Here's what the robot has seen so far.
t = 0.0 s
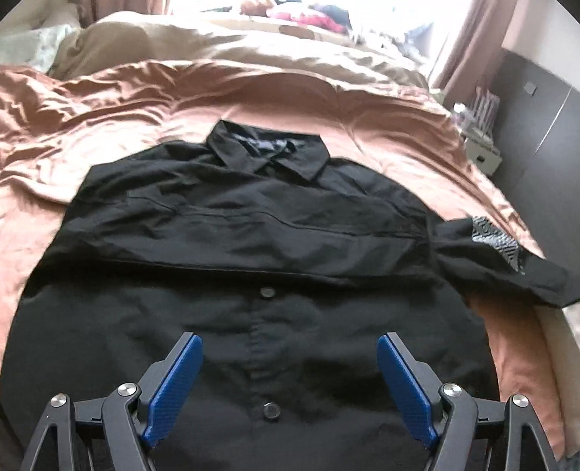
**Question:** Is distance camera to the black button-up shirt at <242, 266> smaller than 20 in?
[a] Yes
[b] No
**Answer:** a

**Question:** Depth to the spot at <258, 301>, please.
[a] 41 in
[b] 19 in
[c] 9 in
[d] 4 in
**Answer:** c

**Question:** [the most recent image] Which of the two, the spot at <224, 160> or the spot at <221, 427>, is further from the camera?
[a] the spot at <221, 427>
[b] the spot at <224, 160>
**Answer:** b

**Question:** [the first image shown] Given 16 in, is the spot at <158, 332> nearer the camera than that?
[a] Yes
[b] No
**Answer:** a

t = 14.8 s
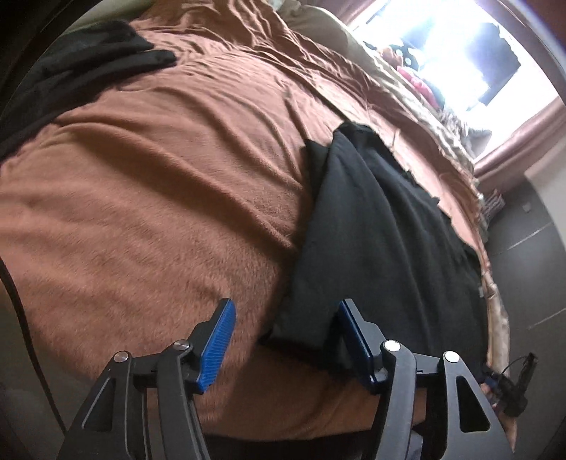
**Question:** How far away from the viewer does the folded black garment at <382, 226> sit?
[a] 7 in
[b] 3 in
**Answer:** a

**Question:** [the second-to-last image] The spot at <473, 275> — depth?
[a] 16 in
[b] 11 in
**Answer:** b

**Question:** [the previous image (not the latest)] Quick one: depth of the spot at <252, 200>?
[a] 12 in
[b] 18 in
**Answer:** a

